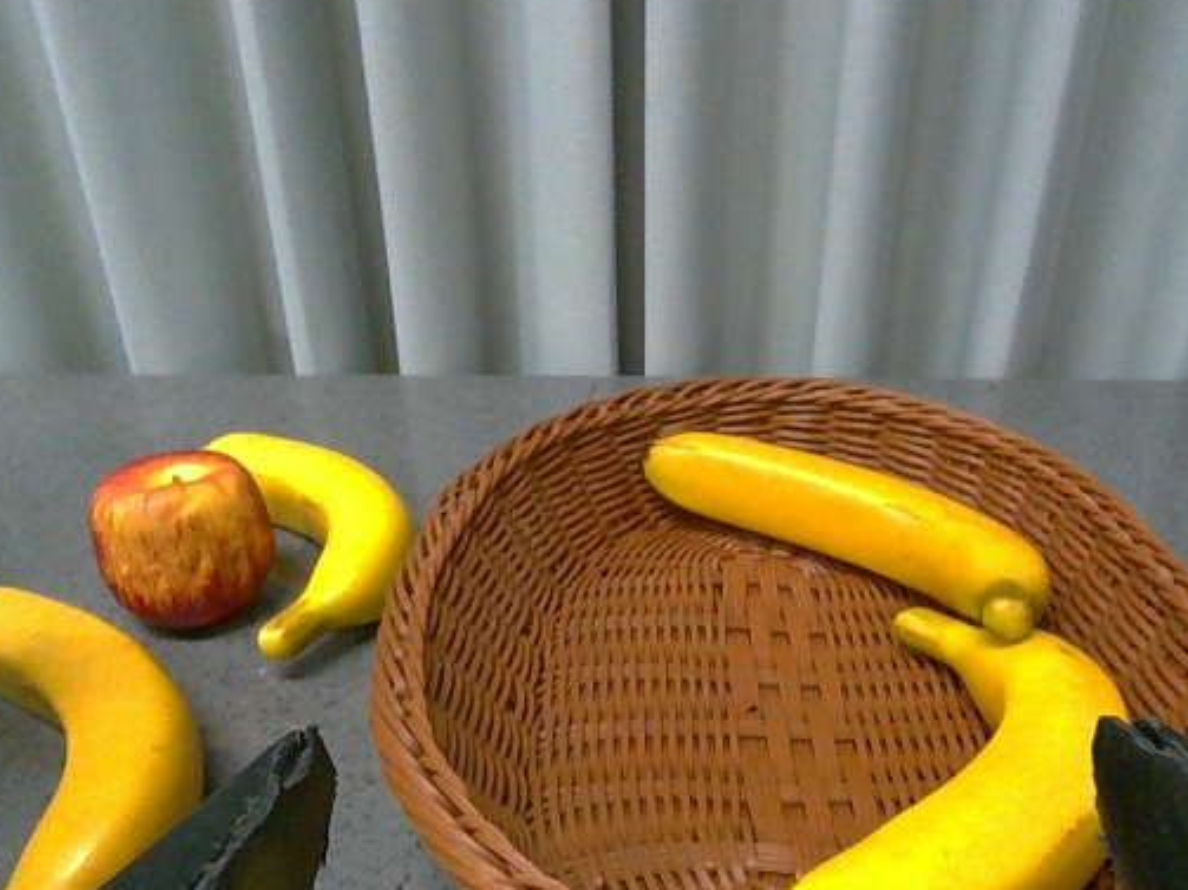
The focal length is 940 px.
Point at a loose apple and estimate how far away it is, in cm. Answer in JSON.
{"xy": [183, 537], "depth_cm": 36.6}
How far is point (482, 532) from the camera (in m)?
0.356
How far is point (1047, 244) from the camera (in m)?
0.605
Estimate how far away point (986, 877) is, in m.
0.222
